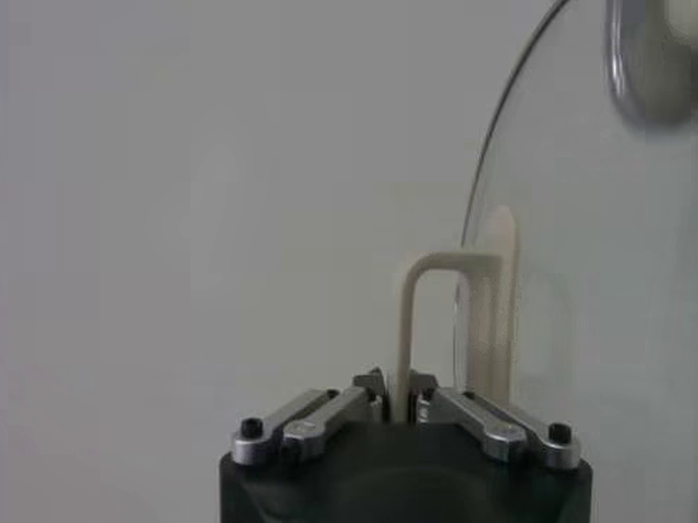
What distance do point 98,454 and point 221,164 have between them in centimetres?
36.2

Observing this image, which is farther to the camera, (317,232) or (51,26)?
(51,26)

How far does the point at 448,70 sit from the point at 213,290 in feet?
1.193

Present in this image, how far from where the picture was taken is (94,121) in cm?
56.5

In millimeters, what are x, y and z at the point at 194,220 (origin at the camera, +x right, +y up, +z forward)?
(-177, 46, 546)

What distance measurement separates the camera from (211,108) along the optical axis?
1.800 feet

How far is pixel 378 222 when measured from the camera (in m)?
0.522

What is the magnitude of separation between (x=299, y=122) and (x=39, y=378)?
0.426 metres

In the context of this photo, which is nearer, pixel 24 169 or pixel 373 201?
pixel 373 201

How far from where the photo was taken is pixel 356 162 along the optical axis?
52.8 cm

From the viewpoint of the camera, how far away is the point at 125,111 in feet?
1.838

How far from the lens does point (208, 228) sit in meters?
0.544

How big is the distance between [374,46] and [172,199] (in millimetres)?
290

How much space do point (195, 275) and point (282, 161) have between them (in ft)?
0.535

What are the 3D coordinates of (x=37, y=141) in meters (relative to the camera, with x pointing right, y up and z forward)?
(-0.369, 0.143, 0.572)

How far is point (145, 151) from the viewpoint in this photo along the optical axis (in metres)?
0.555

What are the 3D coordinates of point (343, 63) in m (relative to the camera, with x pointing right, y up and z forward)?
(-0.006, 0.226, 0.534)

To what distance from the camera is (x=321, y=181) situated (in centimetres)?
53.1

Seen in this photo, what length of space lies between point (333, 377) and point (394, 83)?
0.337 m

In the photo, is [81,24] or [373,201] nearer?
[373,201]

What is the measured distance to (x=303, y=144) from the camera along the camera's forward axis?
0.535 meters
